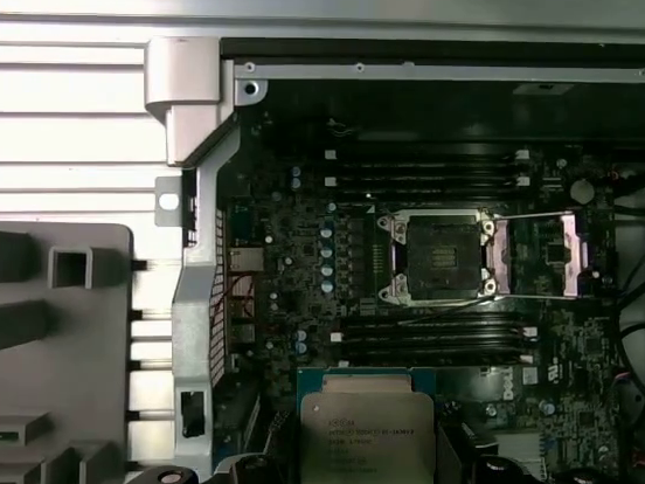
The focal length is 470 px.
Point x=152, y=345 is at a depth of 14.6 inches.
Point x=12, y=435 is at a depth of 13.4 inches.
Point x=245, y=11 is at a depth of 15.0 inches.
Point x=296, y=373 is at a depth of 14.0 inches.
